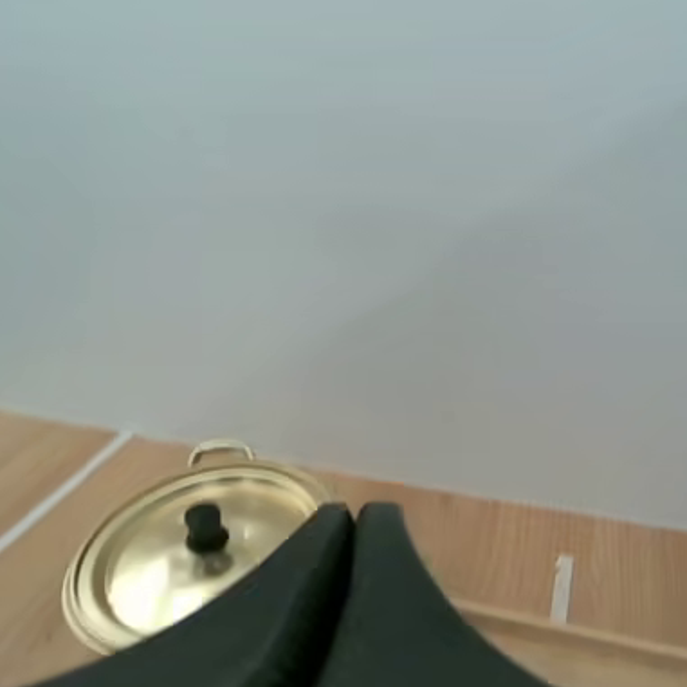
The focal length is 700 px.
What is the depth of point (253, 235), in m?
0.576
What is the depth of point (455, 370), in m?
0.586
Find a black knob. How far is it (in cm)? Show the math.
Pixel: (206, 536)
Edge pixels: (204, 503), (208, 551)
Span in the image = sqrt((208 - 204)**2 + (551 - 503)**2) = 48 px
True span ~ 3.1 cm
Distance = focal length * true span / span in the image = 700 * 3.1 / 48 = 45.2 cm
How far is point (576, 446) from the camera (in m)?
0.589
